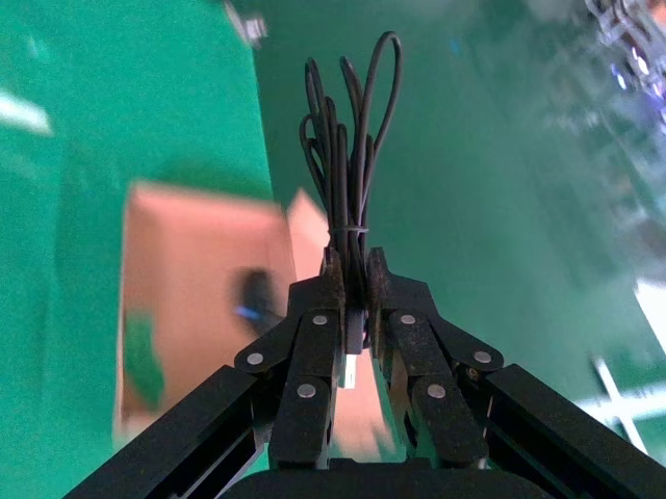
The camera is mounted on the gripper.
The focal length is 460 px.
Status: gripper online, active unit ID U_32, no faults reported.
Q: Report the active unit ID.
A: The active unit ID is U_32.
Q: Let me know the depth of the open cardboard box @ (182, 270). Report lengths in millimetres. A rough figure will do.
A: 451
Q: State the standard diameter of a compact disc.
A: 12 centimetres
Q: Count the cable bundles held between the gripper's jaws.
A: The gripper is holding one cable bundle.
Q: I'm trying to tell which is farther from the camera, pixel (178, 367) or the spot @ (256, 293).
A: spot @ (256, 293)
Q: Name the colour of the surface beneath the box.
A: Green
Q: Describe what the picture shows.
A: A black gripper holds a tied bundle of black cable above a green surface, with a blurry open cardboard box below and some shiny clutter at the upper right.
